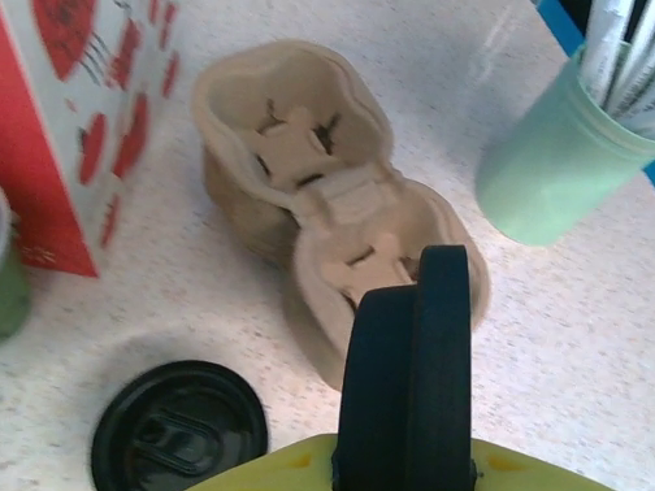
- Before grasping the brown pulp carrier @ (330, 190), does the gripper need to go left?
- yes
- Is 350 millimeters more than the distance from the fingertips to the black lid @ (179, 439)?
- yes
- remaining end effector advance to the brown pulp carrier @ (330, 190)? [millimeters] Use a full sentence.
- The remaining forward travel before the fingers are even with the brown pulp carrier @ (330, 190) is 211 millimeters.
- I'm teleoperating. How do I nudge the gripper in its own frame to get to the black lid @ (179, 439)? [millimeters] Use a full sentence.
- Using the gripper's own axes, the move from the fingertips to the black lid @ (179, 439) is 124 millimeters left, 135 millimeters down and 140 millimeters forward.
